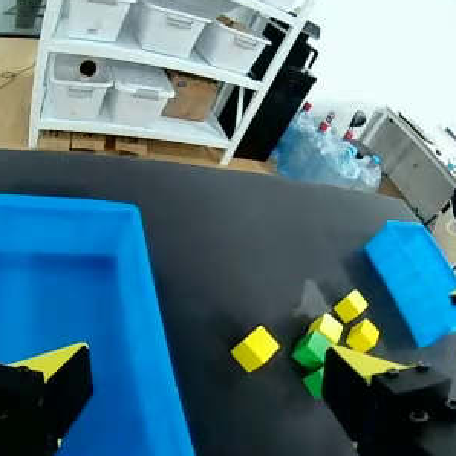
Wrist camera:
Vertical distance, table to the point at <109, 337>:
0.0 centimeters
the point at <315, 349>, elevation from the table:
2.8 centimeters
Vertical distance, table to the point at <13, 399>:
18.7 centimeters
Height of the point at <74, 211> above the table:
6.2 centimeters
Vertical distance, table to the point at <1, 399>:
18.6 centimeters
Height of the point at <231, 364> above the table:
0.0 centimeters
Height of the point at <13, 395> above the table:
18.8 centimeters
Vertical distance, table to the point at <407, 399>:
22.7 centimeters
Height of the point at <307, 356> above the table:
1.9 centimeters
